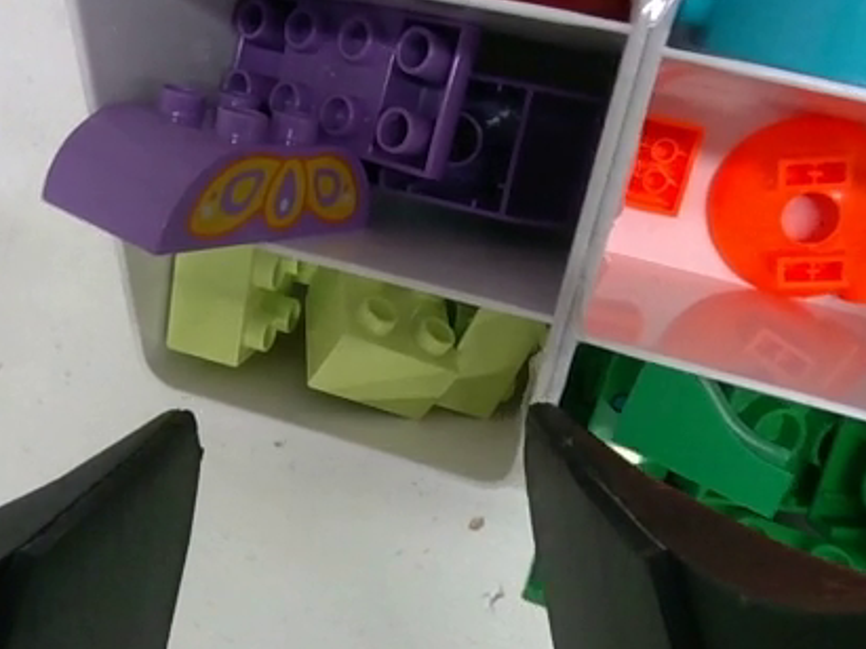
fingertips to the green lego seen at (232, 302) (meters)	0.060
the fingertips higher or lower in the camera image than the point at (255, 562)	higher
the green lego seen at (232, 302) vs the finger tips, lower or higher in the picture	higher
